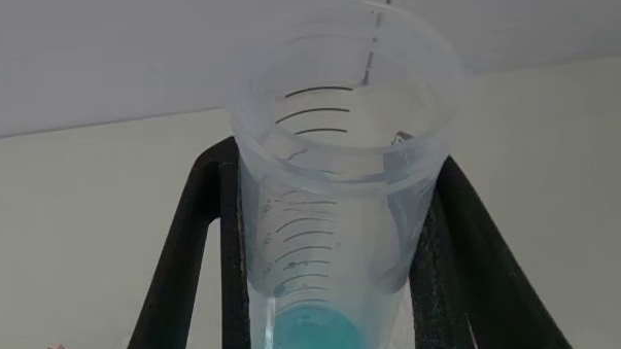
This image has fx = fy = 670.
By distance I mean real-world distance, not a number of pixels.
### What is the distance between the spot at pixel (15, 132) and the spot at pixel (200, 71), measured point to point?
11.5 centimeters

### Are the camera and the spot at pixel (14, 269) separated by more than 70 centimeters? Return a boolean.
False

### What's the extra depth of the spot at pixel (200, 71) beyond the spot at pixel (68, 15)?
5.7 centimeters

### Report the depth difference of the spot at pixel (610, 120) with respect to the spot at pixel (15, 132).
8.5 centimeters

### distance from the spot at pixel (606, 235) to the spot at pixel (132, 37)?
29.4 centimeters

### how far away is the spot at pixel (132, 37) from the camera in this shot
36.7 centimeters

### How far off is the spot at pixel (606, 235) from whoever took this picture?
39.5 centimeters

